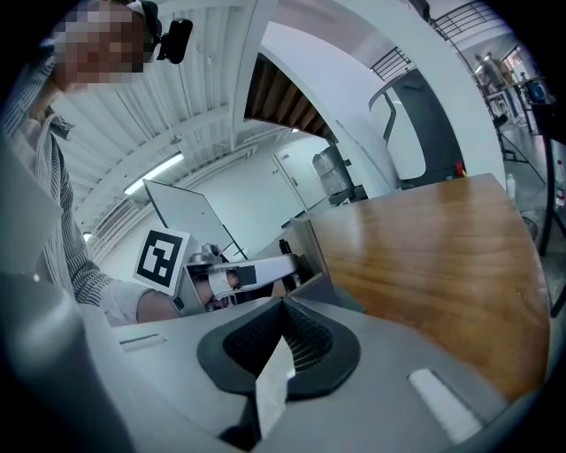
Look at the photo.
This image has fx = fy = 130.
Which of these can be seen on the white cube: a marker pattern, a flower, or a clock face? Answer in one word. Marker
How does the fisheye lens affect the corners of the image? They are dark and distorted.
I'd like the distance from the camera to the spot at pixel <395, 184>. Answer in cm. 110.7
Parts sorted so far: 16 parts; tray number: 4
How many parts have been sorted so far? 16 parts
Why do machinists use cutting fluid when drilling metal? It cools and lubricates the drill bit, which helps it cut cleanly and last longer.
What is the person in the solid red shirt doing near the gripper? The person near the gripper is wearing a striped shirt, not a solid red one.
